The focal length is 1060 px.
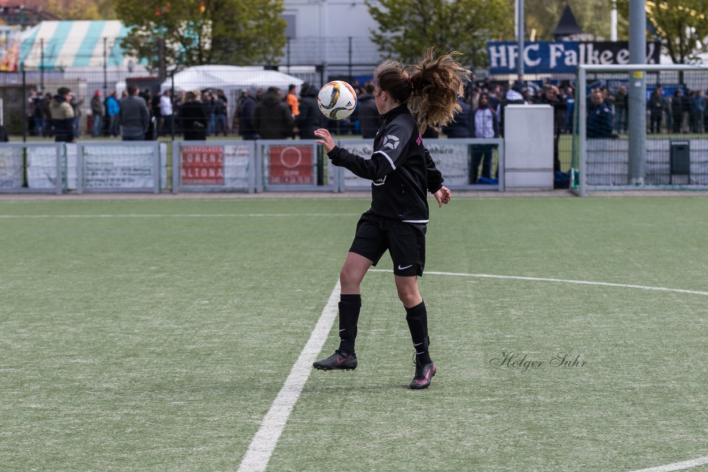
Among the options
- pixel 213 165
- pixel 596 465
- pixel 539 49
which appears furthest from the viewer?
pixel 539 49

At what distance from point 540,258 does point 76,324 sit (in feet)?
16.6

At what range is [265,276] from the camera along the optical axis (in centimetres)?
980

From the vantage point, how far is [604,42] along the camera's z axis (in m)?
34.1

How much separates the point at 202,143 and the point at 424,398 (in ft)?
46.9

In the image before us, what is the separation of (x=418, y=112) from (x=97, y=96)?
26.1 metres

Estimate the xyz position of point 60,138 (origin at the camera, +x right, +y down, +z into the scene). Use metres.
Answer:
(-6.07, -2.03, 22.04)

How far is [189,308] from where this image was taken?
8.22 meters

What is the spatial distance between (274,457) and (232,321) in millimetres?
3202

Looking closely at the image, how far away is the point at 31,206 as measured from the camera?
17479 mm

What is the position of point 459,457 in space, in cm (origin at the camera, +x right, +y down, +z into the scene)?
(45, 94, 452)

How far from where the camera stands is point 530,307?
26.4ft

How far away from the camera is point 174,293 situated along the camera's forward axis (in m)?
8.90

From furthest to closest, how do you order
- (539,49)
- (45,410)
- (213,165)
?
(539,49) > (213,165) > (45,410)

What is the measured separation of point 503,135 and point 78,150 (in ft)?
25.3

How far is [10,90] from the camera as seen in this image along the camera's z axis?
3834 cm

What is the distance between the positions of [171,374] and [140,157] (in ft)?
45.2

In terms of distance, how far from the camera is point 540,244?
11.9 m

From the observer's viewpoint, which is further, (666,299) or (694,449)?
(666,299)

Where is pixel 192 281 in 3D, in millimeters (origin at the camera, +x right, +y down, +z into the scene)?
(-1450, 407, 9560)

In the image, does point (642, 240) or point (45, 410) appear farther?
point (642, 240)

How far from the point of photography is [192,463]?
4467 millimetres

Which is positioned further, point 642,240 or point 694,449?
point 642,240
